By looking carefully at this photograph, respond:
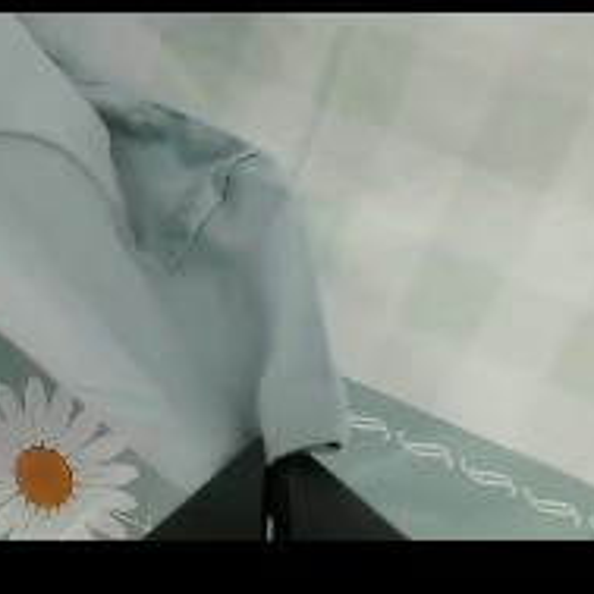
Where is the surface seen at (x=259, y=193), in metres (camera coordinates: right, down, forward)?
(-0.018, -0.051, 0.352)

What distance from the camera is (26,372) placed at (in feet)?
1.359

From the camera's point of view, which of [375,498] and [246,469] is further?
[375,498]

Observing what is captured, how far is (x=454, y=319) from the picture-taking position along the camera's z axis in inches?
14.36

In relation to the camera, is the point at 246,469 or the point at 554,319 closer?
the point at 246,469

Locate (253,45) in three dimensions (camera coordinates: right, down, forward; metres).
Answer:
(-0.021, -0.120, 0.347)

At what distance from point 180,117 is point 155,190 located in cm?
4.5

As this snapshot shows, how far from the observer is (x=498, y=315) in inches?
14.18

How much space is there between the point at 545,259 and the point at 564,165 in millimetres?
44

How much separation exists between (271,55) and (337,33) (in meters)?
0.033

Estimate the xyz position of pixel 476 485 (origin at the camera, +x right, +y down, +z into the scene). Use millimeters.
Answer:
(95, 100, 384)

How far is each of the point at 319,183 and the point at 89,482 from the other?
0.745 feet

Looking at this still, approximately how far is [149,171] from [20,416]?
18.0 centimetres

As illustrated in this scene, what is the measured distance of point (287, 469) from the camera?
0.552ft

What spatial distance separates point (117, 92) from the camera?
36.1 cm

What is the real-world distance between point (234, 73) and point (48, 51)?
9.9 centimetres

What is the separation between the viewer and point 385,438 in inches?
15.27

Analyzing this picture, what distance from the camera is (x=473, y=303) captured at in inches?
14.22

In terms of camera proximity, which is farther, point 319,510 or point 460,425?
point 460,425

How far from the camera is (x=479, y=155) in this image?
0.342 m

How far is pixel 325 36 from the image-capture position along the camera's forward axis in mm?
339
